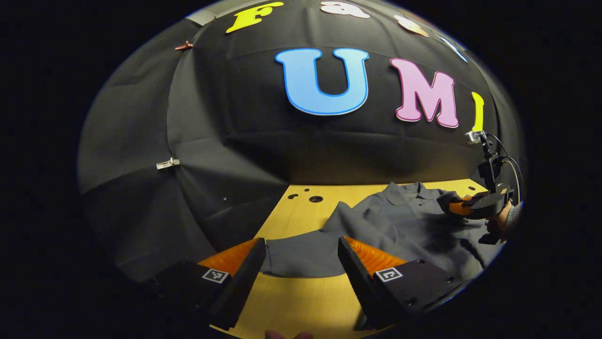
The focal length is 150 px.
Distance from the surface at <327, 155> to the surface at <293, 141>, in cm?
Best guess: 14.6 cm.
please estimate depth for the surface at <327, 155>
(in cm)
That's 57.5 cm.
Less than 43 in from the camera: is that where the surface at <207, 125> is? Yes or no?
yes
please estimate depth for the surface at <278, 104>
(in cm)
Roughly 47.4 cm from the viewpoint.
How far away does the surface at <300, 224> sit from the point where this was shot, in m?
It's about 0.418 m away.
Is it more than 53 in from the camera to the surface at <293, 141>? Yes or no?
no
